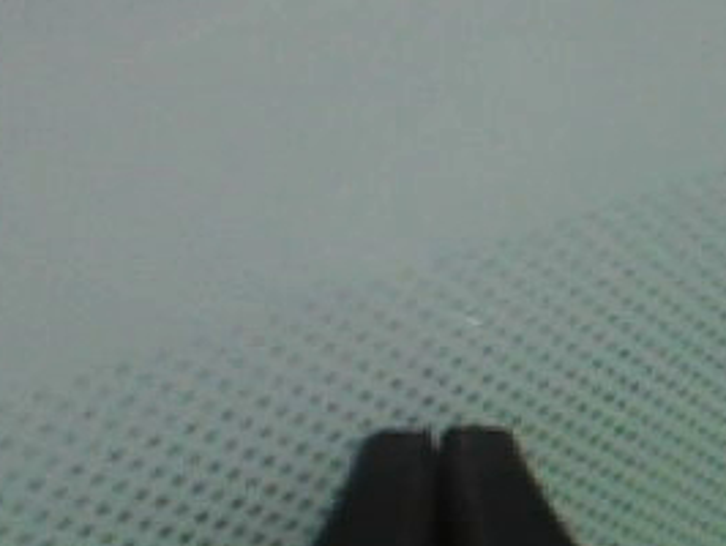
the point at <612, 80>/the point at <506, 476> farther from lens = The point at <612, 80>
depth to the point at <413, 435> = 11.6 centimetres
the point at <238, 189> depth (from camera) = 11.2 centimetres
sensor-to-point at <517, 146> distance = 12.5 centimetres
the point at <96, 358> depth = 11.2 centimetres
